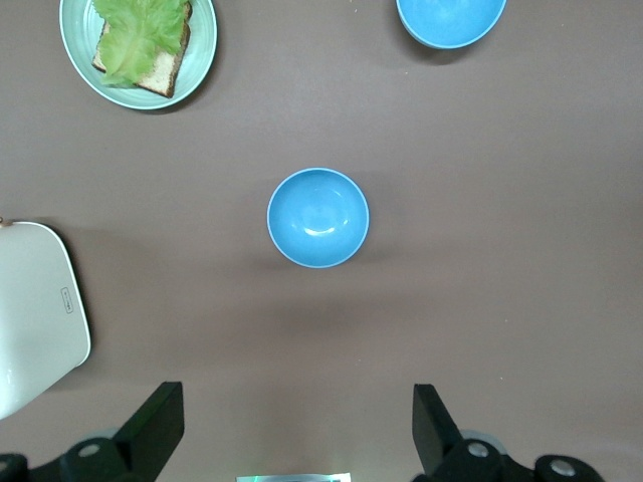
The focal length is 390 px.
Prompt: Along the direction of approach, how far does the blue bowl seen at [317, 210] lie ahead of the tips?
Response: ~39 centimeters

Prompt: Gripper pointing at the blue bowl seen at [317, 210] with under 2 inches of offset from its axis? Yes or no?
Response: no

